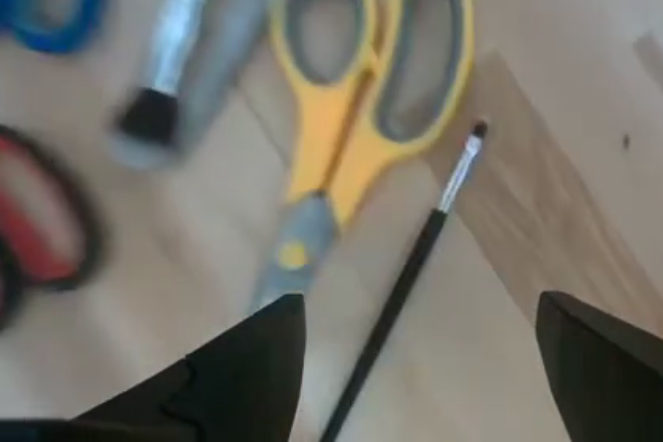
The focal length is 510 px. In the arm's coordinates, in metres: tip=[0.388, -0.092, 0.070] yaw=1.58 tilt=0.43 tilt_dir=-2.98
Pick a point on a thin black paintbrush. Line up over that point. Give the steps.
Thin black paintbrush: pixel (396, 298)
Spot straight below the gripper: (427, 292)
Offset right in the image ~ -0.011 m
Offset up in the image ~ -0.002 m
Image right, in the arm's axes = (cos(yaw), sin(yaw)) = (cos(1.58), sin(1.58)) = (-0.009, 1.000)
Image up, in the arm's axes = (-sin(yaw), cos(yaw)) = (-1.000, -0.009)
Move = offset right * image right + offset up * image up = -0.011 * (-0.009, 1.000) + (-0.002) * (-1.000, -0.009) = (0.002, -0.011) m
Goal = tip + move = (0.388, -0.092) + (0.002, -0.011) = (0.390, -0.103) m
Length of the move = sqrt(0.002**2 + (-0.011)**2) = 0.011 m
Lined up already (within 0.02 m)? 0.011 < 0.02, so yes
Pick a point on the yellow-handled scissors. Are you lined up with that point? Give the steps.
Yellow-handled scissors: pixel (342, 114)
Spot straight below the gripper: (427, 292)
Offset right in the image ~ -0.029 m
Offset up in the image ~ 0.064 m
Image right, in the arm's axes = (cos(yaw), sin(yaw)) = (cos(1.58), sin(1.58)) = (-0.009, 1.000)
Image up, in the arm's axes = (-sin(yaw), cos(yaw)) = (-1.000, -0.009)
Move = offset right * image right + offset up * image up = -0.029 * (-0.009, 1.000) + 0.064 * (-1.000, -0.009) = (-0.064, -0.030) m
Goal = tip + move = (0.388, -0.092) + (-0.064, -0.030) = (0.324, -0.122) m
Length of the move = sqrt((-0.064)**2 + (-0.030)**2) = 0.071 m
Lined up (within 0.02 m)? 0.071 >= 0.02, so no
